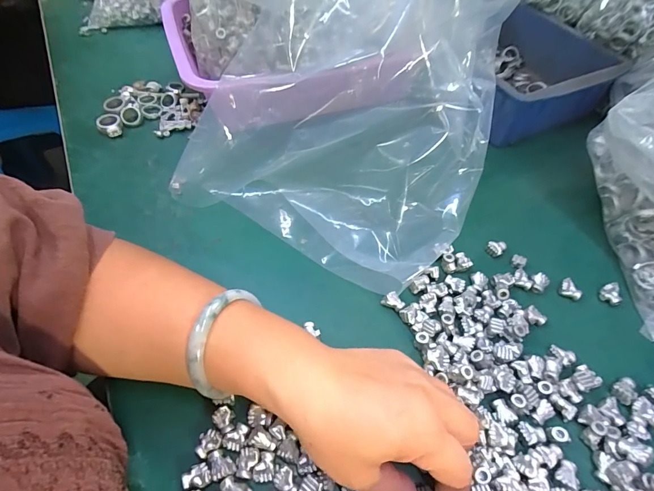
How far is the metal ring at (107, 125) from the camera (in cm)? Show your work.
Edge pixels: (96, 125), (123, 125)
Real span ≈ 3.1 cm
Span in the image = 123 - 96 = 27 px
Focal length ≈ 380 px
Depth = focal length × real span / span in the image = 380 × 3.1 / 27 = 43.6 cm
